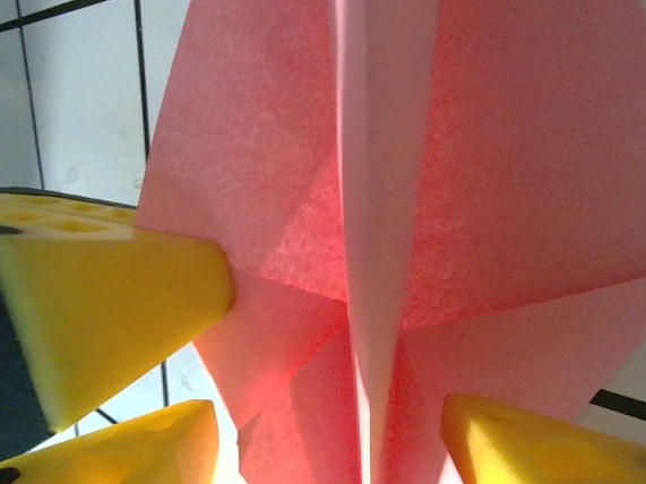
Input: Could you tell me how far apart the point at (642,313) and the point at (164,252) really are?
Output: roughly 0.090 m
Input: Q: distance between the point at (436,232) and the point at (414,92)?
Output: roughly 0.025 m
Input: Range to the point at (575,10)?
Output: roughly 0.074 m
